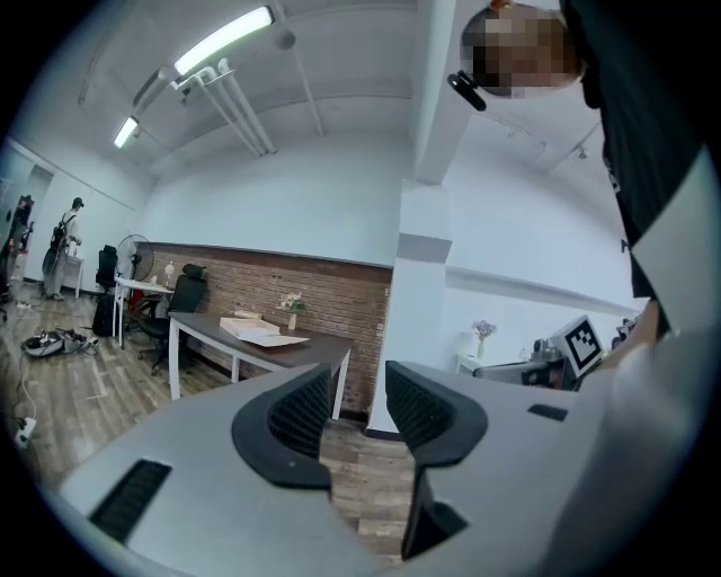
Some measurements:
**Question:** Distance from camera to the dark counter located at [310, 352]: does it exceed 0.52 m?
**Answer:** Yes.

**Question:** From this vantage point, how far off is the brick wall located at [225, 281] (m)? Just the number.
**Answer:** 1.68

**Question:** How far back from the lens is the spot at pixel [371, 405] (m)? Just the number.
**Answer:** 1.33

**Question:** Depth to the spot at pixel [375, 175], please. Answer in m. Just the number.
**Answer:** 1.56

**Question:** Camera distance of the spot at pixel [489, 304] (m)? Just the number.
**Answer:** 1.38

**Question:** Estimate depth: the spot at pixel [370, 433]. Answer in m. Just the number.
**Answer:** 1.11

**Question:** Compute the depth of the spot at pixel [252, 335] in camera coordinates. Answer in m. Just the number.
**Answer:** 0.91

